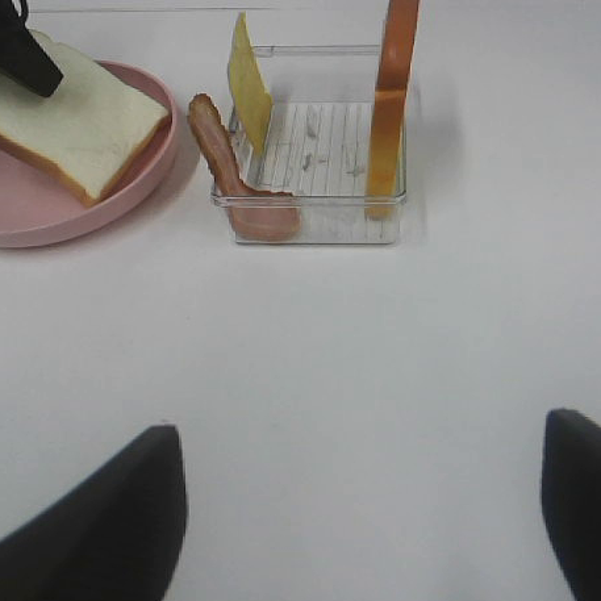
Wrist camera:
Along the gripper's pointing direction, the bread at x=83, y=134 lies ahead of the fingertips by 0.392 m.
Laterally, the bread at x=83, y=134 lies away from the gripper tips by 0.188 m to the left.
